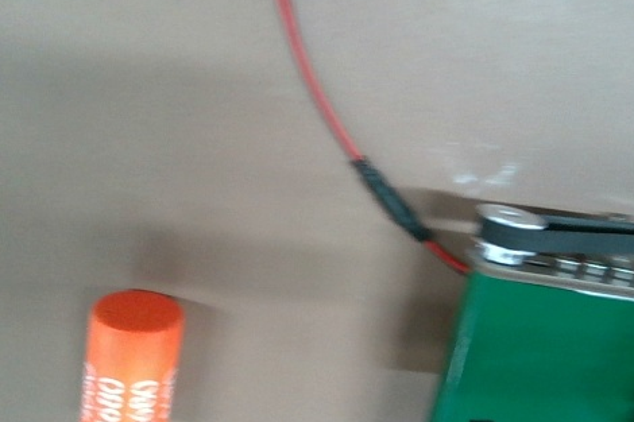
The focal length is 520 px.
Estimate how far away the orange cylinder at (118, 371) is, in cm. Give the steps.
Real size ≈ 4.7 cm
Edge pixels: (84, 368), (176, 377)
Size in the image = √((176 − 84)² + (377 − 368)²) = 92 px
Depth = focal length × real size ÷ size in the image = 520 × 4.7 ÷ 92 = 26.6 cm
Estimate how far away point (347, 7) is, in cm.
25.3
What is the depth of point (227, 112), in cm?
26.6
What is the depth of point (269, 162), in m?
0.277
